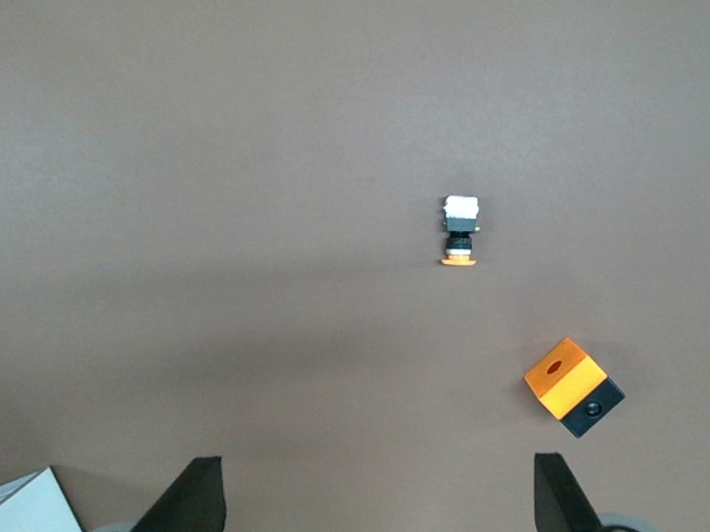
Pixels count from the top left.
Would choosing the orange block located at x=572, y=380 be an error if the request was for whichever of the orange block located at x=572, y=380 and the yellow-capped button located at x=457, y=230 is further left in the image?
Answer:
yes
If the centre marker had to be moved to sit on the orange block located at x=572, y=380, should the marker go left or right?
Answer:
right
